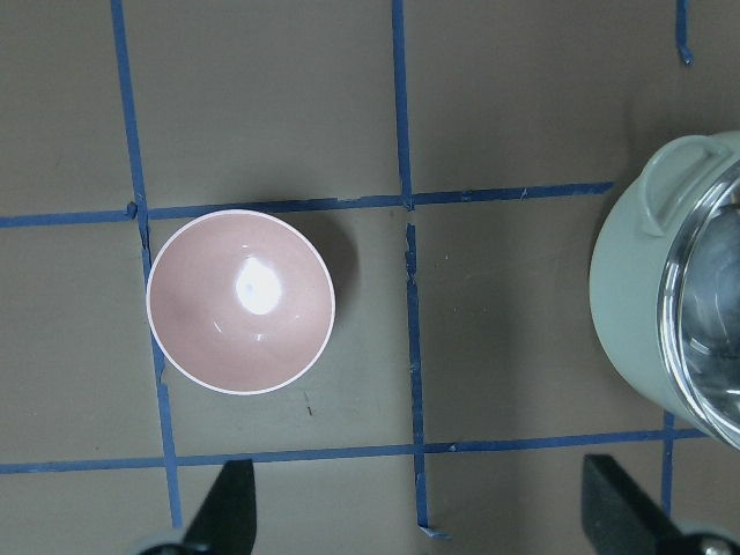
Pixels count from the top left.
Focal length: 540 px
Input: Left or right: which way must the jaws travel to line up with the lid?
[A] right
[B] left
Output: A
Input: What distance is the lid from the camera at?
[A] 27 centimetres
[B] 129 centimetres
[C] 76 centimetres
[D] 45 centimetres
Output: D
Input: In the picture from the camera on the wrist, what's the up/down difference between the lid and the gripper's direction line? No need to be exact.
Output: up: 1 centimetre
